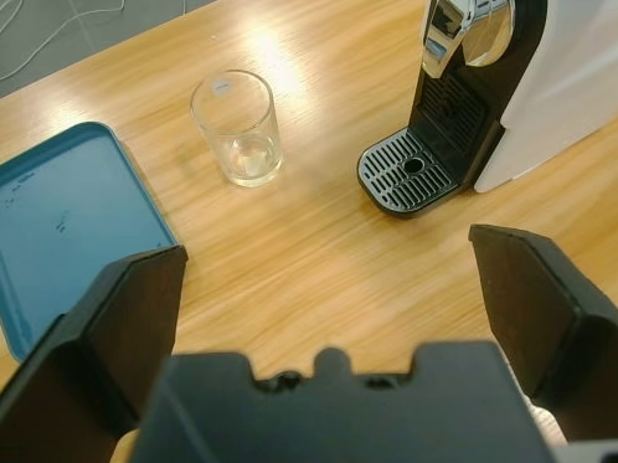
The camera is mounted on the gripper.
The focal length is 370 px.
Give me the width of the metal drip grille located at (401,174), please. Report lengths in metres. A rough figure will do. Answer in a sentence.
It measures about 0.07 metres.

distance camera the metal drip grille located at (401,174)
Report lengths in metres. A rough figure will do. Tell me briefly.
Looks like 0.35 metres.

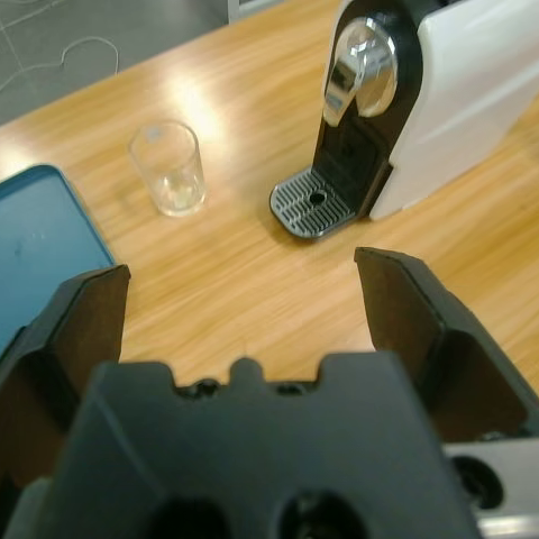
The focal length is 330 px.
distance camera the metal drip grille located at (305,202)
Report lengths in metres. A rough figure will do. Tell me briefly.
Looks like 0.38 metres.

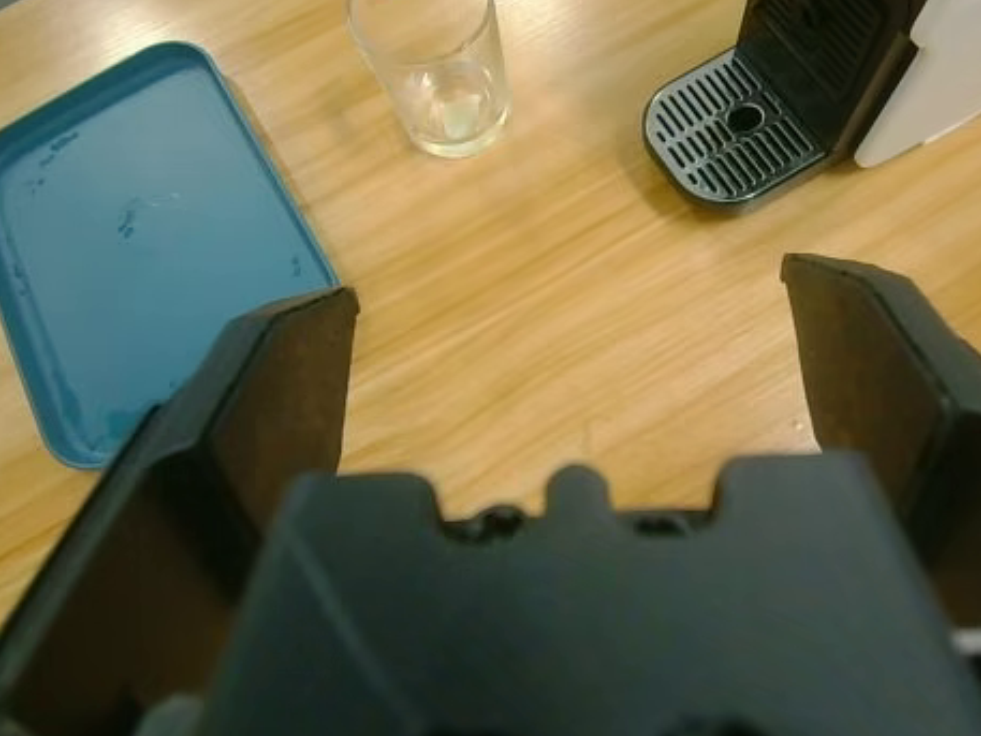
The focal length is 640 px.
distance camera the metal drip grille located at (715,129)
Report lengths in metres. A rough figure will do. Tell me briefly.
Looks like 0.34 metres.

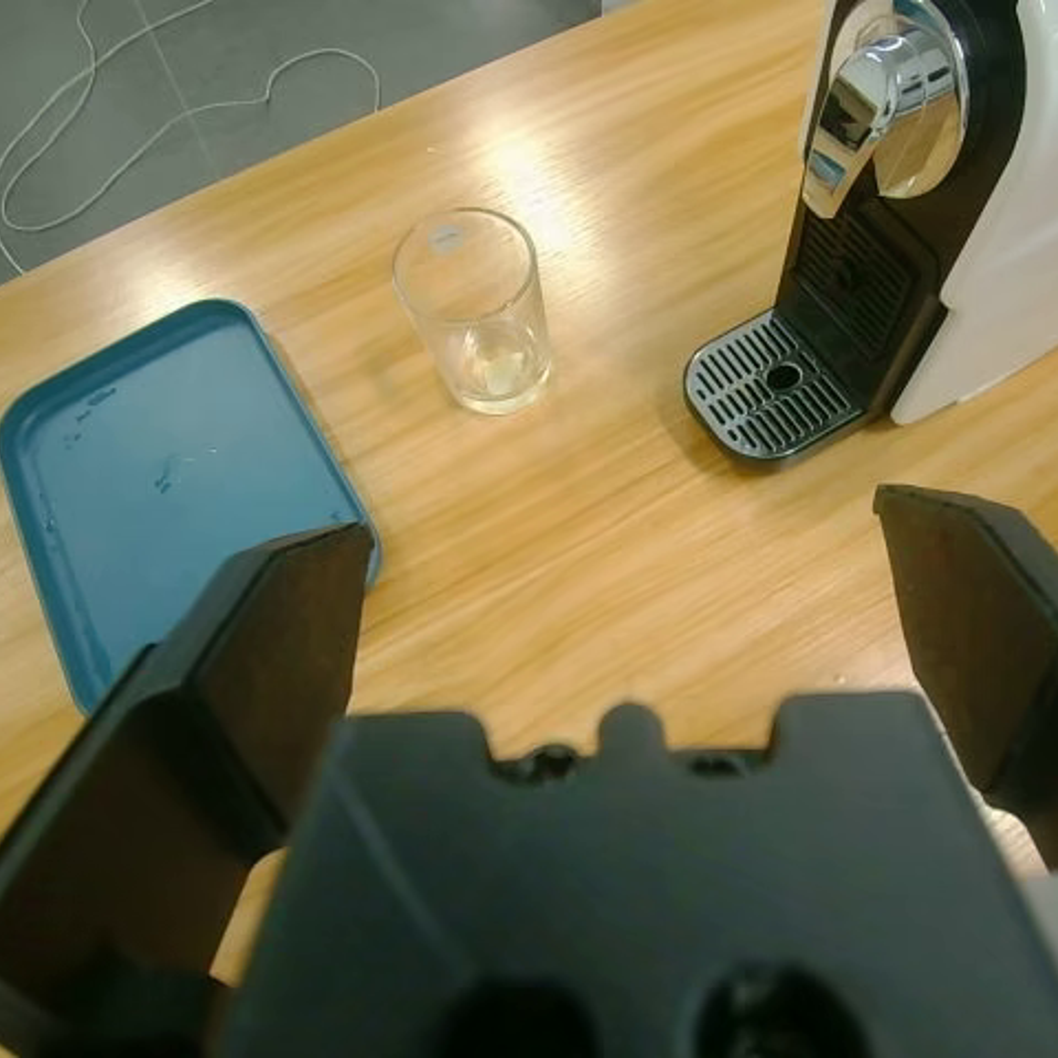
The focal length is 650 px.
distance camera the metal drip grille located at (763,391)
Report lengths in metres. A rough figure will do. Tell me briefly.
Looks like 0.36 metres.

